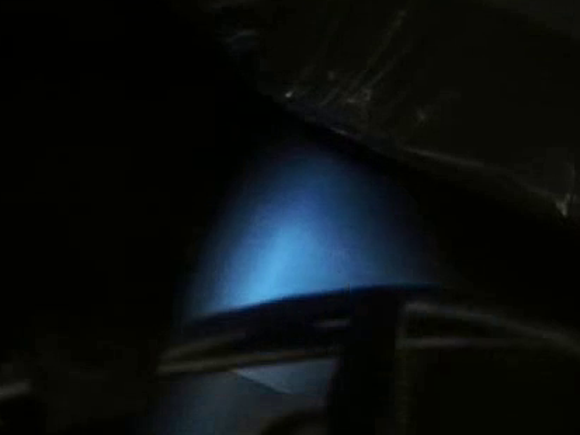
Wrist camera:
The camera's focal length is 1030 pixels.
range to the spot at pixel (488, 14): 52cm.
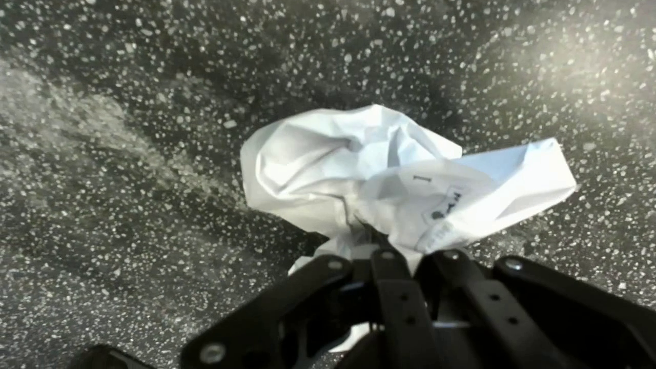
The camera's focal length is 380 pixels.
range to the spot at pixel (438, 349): 8cm.
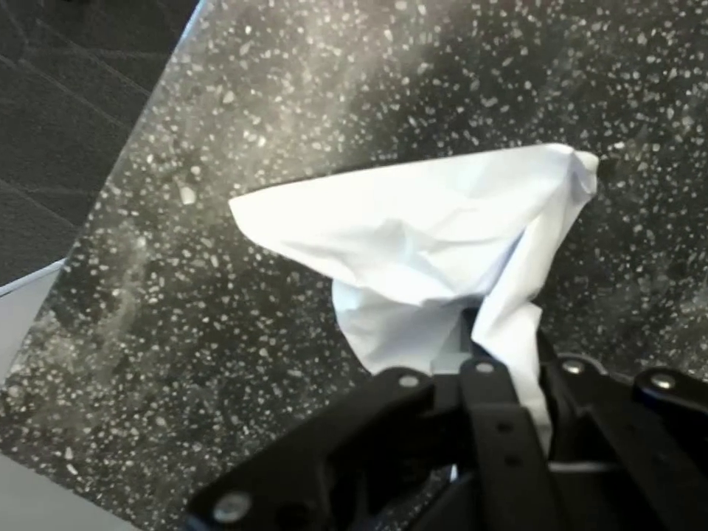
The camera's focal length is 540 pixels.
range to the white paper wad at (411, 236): 16cm.
